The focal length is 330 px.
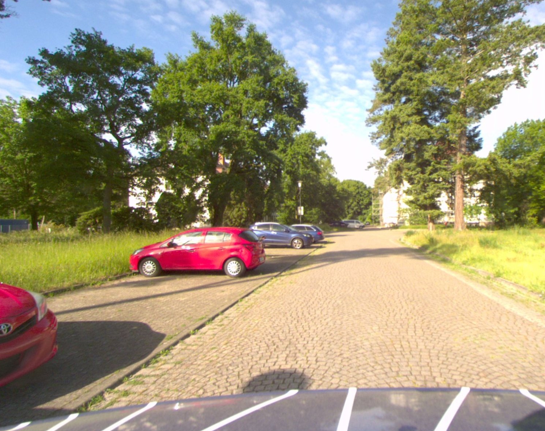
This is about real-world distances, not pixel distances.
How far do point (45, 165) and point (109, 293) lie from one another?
96.3 ft

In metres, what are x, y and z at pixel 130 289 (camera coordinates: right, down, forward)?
(-3.54, 1.96, 10.00)

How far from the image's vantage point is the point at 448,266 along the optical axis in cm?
1132

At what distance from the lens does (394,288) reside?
7636 millimetres

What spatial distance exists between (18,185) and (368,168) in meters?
40.0

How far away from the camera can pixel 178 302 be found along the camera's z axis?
8.12 meters

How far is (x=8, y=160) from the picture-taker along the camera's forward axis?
44632mm

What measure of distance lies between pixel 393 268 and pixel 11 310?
9424mm

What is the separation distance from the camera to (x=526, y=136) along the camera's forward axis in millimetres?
47284

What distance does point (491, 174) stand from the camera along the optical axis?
948 inches

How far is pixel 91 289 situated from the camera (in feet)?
32.3

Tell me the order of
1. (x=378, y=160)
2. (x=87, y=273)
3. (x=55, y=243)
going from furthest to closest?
1. (x=378, y=160)
2. (x=55, y=243)
3. (x=87, y=273)

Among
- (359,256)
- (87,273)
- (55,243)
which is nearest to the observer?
(87,273)

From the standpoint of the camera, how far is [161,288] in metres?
9.88

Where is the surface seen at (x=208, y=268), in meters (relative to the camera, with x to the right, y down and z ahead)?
(-1.68, 1.57, 10.46)

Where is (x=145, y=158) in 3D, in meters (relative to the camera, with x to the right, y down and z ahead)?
(-10.24, -4.84, 32.36)

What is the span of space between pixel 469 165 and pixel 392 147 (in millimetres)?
7927

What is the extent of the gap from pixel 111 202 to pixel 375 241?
23159mm

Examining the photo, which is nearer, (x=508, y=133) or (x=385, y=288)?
(x=385, y=288)

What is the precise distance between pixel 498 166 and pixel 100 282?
980 inches

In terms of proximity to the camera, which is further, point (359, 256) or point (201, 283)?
point (359, 256)

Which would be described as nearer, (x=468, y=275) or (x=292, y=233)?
(x=468, y=275)

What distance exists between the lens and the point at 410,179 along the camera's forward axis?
2967 centimetres
